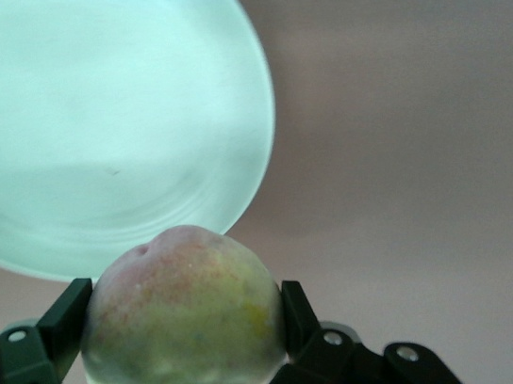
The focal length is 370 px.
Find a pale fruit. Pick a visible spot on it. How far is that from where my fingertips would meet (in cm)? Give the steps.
Where the fingertips would meet: pixel (189, 292), depth ≈ 16.4 cm
Pale fruit: pixel (182, 310), depth ≈ 12.0 cm
Ahead = object depth - fingertip depth = 12.0 - 16.4 = -4.4 cm
Right of the fingertips ≈ 0.1 cm
Down from the fingertips ≈ -1.0 cm
Distance = √(ahead² + right² + down²) = √((-4.4)² + 0.1² + (-1.0)²) = 4.5 cm
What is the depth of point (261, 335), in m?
0.125
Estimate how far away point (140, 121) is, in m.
0.219
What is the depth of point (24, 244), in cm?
25.0
